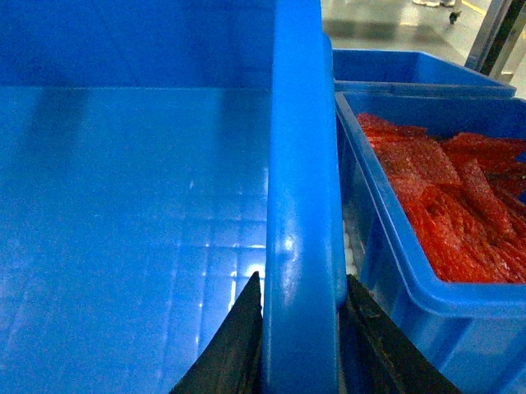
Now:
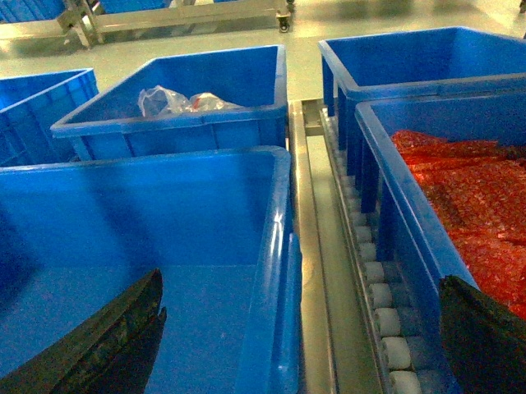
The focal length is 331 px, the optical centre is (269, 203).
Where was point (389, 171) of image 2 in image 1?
[349, 128]
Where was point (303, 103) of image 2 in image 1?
hidden
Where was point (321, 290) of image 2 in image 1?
hidden
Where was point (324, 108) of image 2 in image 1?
hidden
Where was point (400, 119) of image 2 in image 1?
[363, 106]
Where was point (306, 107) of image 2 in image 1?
hidden
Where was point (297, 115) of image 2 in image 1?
hidden
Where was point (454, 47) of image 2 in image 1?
[415, 66]
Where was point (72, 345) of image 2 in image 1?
on the gripper
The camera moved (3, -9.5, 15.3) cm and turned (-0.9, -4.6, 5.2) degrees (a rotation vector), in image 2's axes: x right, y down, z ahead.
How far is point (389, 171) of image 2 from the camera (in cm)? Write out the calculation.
Same point in image 1: (349, 128)
Lens distortion: small
Corrected for the turn = (349, 128) rotated by (0.9, 4.6, -5.2) degrees = (370, 112)
Disparity in y = 112 − 171 = -59 px
Pixels from centre = 112 − 203 = -91 px
Depth = (focal length × move down − pixels from centre × move ahead) ÷ disparity = (331 × (-9.5) − (-91) × 15.3) ÷ (-59) = (-3144.5 − (-1392.3)) ÷ (-59) = -1752.2 ÷ (-59) = 29.7 cm
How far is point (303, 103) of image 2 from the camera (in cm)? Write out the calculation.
Same point in image 1: hidden, so can't triangulate
Depth ≈ 93.6 cm
